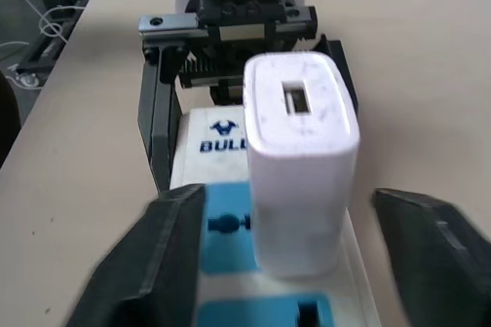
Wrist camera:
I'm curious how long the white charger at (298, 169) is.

6.1 cm.

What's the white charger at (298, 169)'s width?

2.3 cm.

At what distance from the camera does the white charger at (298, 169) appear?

8.2 cm.

